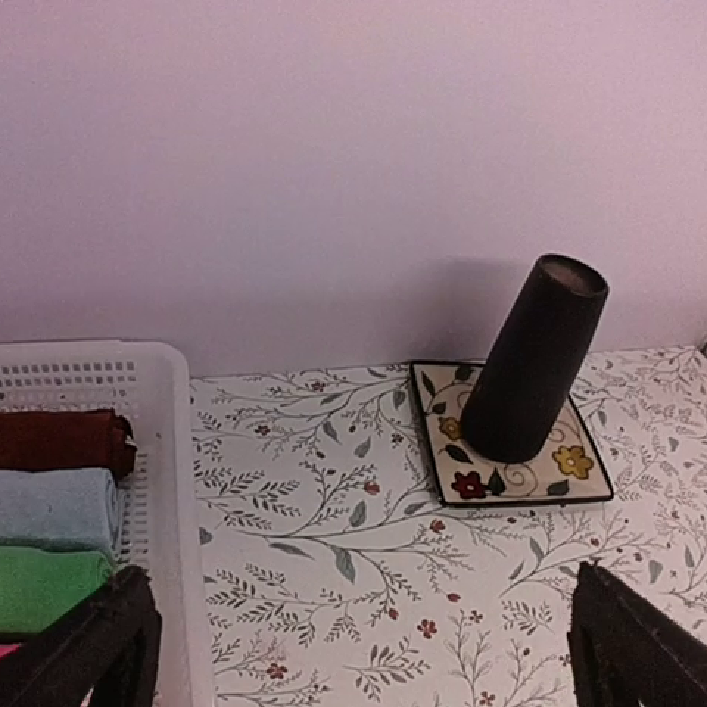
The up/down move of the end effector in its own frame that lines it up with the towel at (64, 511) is 16 centimeters down.
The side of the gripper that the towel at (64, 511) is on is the left.
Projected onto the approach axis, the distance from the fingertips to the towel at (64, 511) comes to 17 centimeters.
